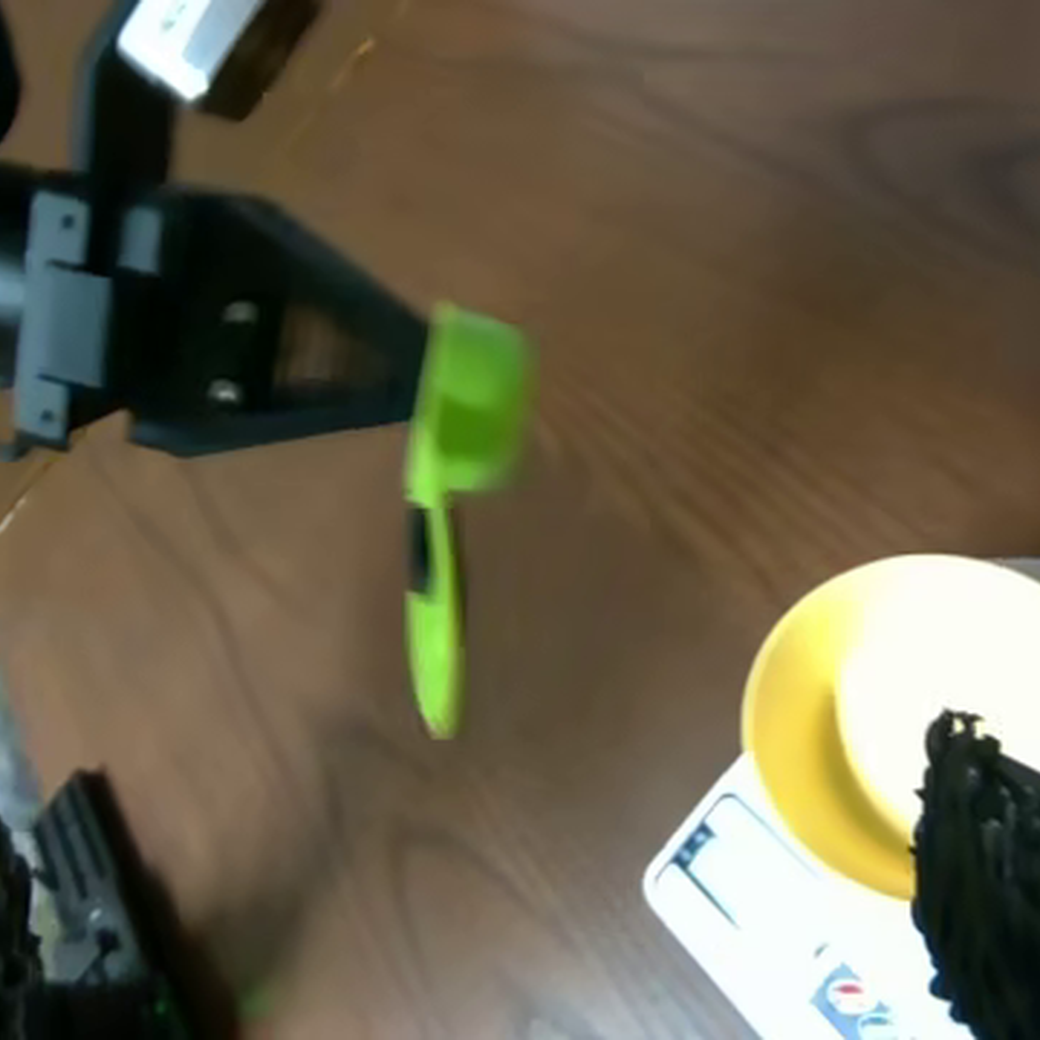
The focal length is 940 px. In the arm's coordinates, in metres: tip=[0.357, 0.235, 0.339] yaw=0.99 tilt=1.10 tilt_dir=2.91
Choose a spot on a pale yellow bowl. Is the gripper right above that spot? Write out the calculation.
Pale yellow bowl: at (931, 634)
Spot straight below the gripper: (968, 1038)
Offset right in the image ≈ 0.029 m, after correcting for the viewing angle (in raw pixels, the point is left of the landing spot)
Offset up in the image ≈ 0.130 m
Image right, in the arm's axes = (cos(yaw), sin(yaw)) = (cos(0.99), sin(0.99)) = (0.549, 0.836)
Image up, in the arm's axes = (-sin(yaw), cos(yaw)) = (-0.836, 0.549)
Move = offset right * image right + offset up * image up = 0.029 * (0.549, 0.836) + 0.130 * (-0.836, 0.549) = (-0.093, 0.096) m
Target = tip + move = (0.357, 0.235) + (-0.093, 0.096) = (0.264, 0.331) m
Distance to move = sqrt((-0.093)^2 + 0.096^2) = 0.134 m
Lined up (within 0.02 m)? 0.134 >= 0.02, so no
